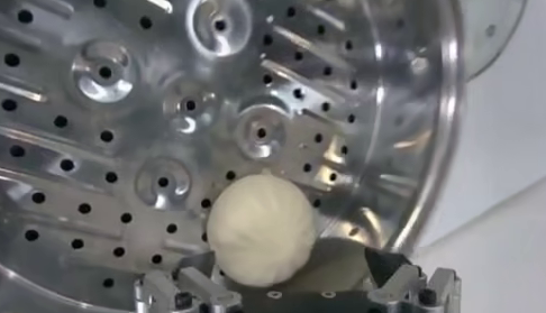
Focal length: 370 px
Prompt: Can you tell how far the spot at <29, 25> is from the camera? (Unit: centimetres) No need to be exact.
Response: Approx. 19 cm.

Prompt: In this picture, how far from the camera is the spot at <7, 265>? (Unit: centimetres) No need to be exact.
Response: Approx. 21 cm.

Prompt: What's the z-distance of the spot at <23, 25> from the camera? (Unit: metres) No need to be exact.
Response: Approx. 0.19 m.

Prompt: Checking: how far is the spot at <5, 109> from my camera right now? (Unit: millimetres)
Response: Approx. 195 mm.

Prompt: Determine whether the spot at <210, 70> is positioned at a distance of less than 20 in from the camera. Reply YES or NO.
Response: YES.

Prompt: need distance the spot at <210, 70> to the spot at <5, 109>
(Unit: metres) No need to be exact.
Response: Approx. 0.11 m.

